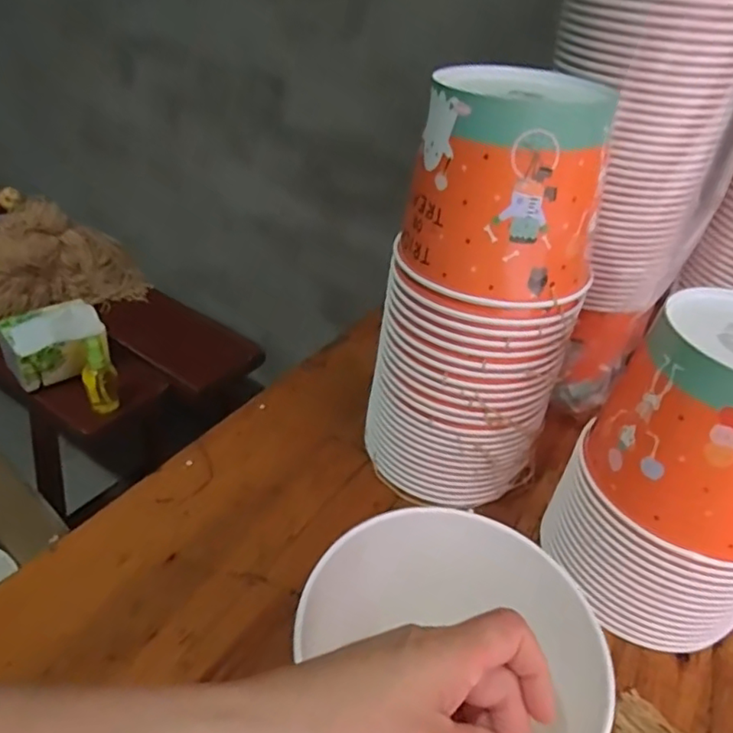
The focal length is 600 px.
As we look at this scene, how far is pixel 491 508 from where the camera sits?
21.99 inches

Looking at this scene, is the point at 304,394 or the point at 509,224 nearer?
the point at 509,224

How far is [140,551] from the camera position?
48.3cm

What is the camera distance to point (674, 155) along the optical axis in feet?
1.690

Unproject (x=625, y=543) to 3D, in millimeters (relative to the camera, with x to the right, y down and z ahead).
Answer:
(192, 131, 441)

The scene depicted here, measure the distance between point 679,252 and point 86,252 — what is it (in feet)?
3.178

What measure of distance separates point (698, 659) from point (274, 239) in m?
0.865

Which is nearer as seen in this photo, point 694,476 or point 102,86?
point 694,476

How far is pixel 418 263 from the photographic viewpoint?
0.459 meters

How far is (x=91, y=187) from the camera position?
1255 mm

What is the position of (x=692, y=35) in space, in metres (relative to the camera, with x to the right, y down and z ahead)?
(0.257, -0.261, 0.469)

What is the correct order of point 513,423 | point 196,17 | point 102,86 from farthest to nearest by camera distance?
point 102,86 > point 196,17 > point 513,423

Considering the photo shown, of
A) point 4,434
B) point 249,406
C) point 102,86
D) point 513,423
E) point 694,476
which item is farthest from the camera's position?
point 4,434

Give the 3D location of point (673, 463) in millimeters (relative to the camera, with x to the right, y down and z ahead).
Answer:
(202, 64, 391)

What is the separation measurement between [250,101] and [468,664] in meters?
0.951

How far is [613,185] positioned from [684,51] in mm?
112

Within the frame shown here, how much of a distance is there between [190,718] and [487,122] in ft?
1.181

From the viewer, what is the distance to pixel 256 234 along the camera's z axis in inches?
42.03

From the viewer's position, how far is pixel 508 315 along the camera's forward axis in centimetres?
44.2

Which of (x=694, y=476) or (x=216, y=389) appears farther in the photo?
(x=216, y=389)

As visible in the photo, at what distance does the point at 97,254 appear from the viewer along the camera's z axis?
1.102 metres

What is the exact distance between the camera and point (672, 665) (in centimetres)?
45.5

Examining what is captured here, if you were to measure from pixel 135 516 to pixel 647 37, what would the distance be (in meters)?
0.576
